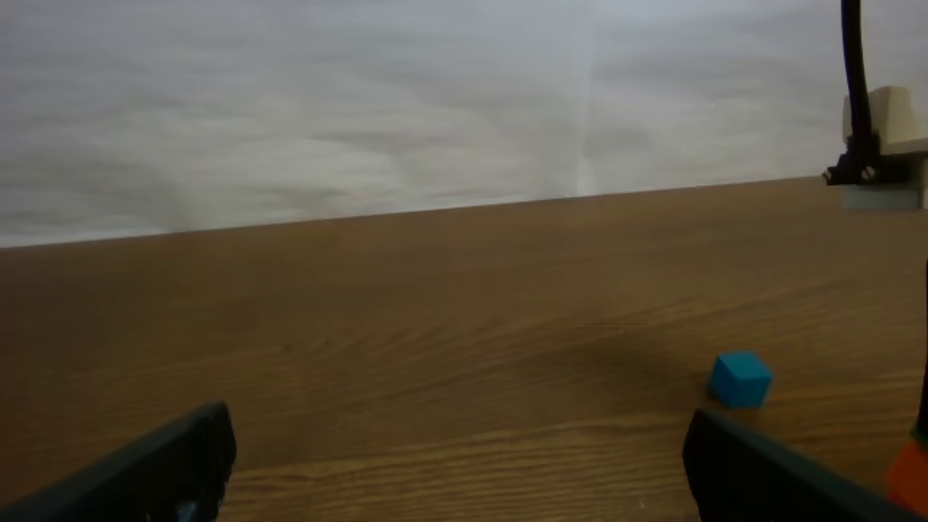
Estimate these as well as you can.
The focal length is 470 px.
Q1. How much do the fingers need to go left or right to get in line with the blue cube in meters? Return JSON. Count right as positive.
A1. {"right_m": 0.182}

